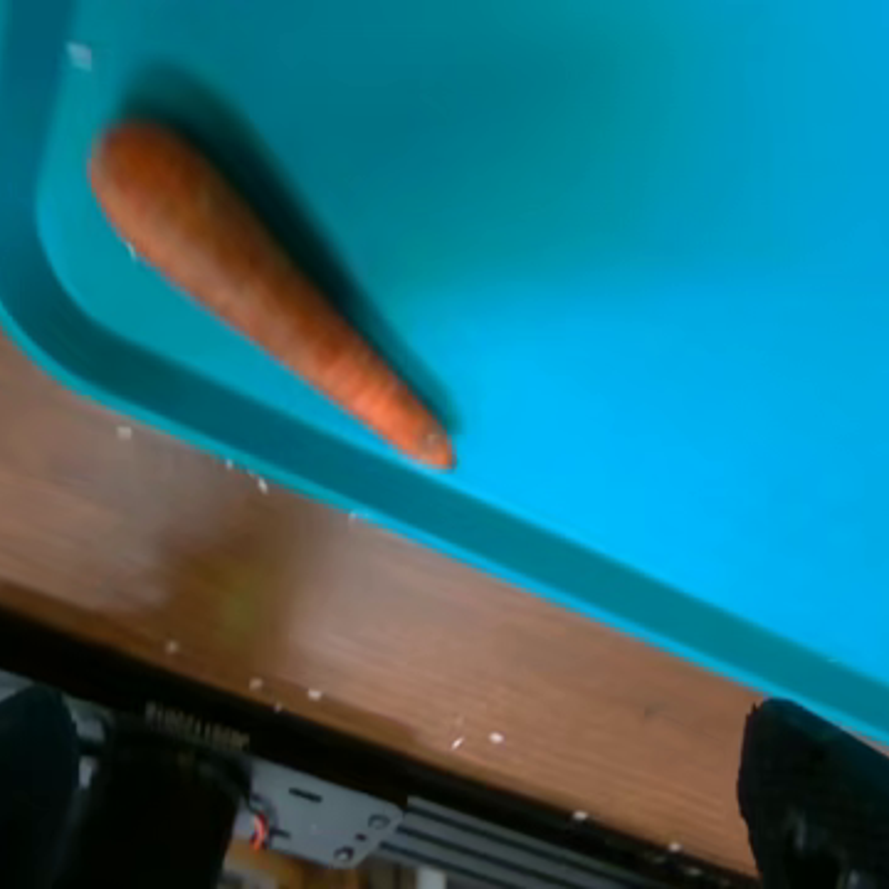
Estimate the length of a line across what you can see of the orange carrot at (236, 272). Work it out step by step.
True span: about 12.2 cm
Edges: (101, 137), (430, 465)
Apparent span = sqrt((430 - 101)^2 + (465 - 137)^2) = 465 px
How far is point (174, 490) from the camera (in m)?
0.281
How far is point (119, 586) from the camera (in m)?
0.317
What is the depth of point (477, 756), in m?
0.368
